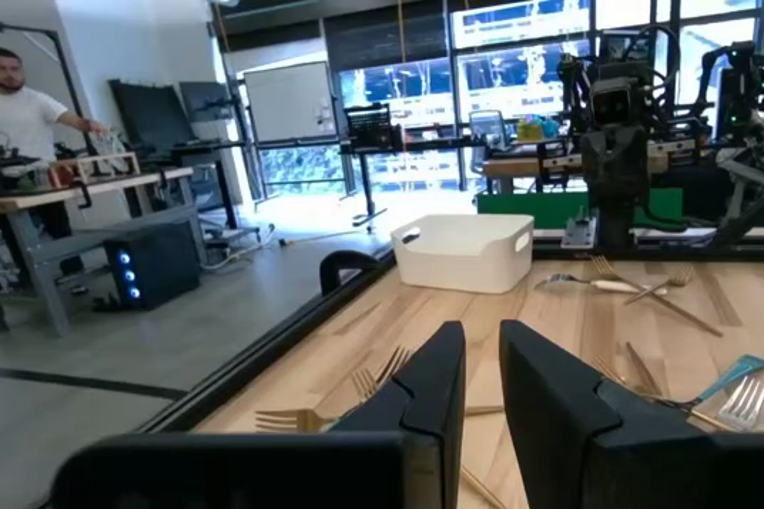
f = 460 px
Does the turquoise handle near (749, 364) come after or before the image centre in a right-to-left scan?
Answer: before
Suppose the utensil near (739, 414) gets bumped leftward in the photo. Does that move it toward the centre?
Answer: yes
